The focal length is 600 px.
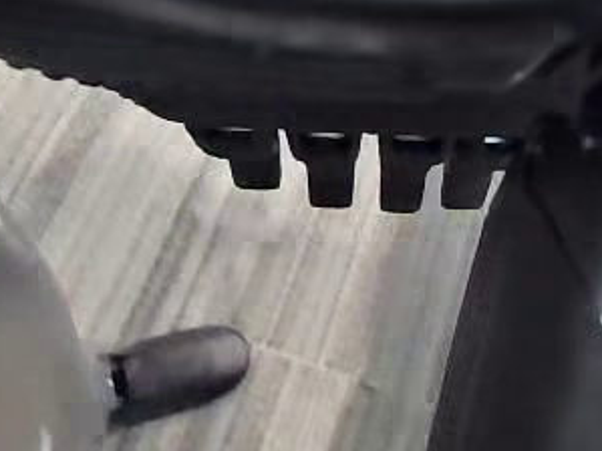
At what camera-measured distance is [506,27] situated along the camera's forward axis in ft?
0.159

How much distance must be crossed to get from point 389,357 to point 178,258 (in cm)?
23.3

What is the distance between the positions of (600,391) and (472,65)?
0.030m

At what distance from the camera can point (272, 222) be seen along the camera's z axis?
63.2cm

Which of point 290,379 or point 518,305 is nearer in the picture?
point 518,305

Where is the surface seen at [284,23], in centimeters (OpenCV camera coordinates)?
(-0.1, -1.7, 5.2)

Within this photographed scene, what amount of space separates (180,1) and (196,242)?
1.884 ft

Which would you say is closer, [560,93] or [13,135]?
[560,93]

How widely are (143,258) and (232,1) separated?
0.579 meters

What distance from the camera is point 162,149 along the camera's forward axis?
2.108 ft

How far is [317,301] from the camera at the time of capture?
61.4 cm

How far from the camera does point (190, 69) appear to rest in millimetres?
64

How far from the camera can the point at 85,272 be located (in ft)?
1.972

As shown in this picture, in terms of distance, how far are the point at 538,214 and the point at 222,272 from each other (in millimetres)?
572

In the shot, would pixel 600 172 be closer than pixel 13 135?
Yes

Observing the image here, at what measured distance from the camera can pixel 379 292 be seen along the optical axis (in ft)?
2.042

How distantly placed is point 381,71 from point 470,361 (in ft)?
0.098

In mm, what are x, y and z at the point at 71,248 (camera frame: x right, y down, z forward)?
(-214, 23, 606)

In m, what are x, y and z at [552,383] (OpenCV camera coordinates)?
(0.021, 0.013, 0.048)

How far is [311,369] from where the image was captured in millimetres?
594

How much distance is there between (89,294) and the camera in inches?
23.47
